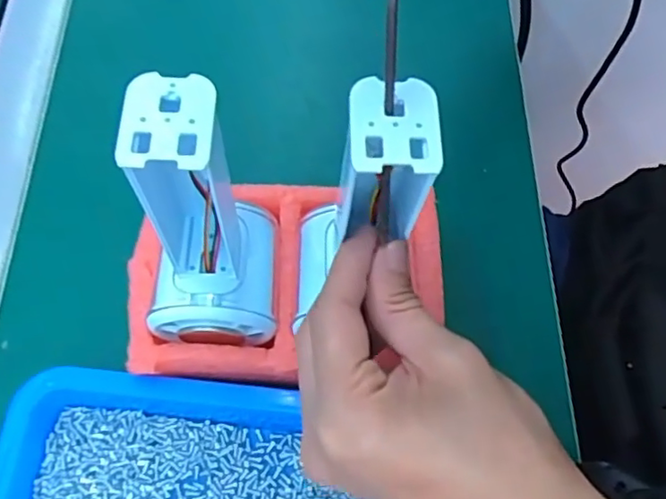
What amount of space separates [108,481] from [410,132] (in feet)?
0.70

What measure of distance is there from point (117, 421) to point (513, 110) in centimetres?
28.3

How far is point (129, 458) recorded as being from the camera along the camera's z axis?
280mm

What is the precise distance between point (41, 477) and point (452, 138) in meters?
0.28

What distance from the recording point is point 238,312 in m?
0.25

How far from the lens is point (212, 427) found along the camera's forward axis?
28.9 centimetres

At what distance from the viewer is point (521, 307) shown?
0.33 metres

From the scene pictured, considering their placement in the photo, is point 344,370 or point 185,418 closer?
point 344,370

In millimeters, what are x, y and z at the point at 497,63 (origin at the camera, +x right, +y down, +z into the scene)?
(102, -116, 376)

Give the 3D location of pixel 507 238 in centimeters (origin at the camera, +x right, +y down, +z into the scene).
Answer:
(9.8, -0.6, 34.0)

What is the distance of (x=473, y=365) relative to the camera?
19.0 centimetres

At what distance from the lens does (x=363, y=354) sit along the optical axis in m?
0.19

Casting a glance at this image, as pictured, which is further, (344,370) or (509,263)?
(509,263)

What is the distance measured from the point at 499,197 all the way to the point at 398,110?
194mm

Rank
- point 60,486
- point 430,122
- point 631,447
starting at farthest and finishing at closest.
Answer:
point 631,447 → point 60,486 → point 430,122

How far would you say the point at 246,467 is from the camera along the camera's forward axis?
0.930 ft

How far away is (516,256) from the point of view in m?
0.34

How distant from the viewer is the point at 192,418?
0.29 metres

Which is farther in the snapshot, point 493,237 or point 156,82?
point 493,237

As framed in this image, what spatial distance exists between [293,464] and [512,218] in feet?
0.59

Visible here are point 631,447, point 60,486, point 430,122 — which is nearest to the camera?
point 430,122

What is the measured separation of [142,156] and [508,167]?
0.819ft

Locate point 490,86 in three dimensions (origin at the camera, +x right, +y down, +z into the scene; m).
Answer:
(0.098, -0.102, 0.375)
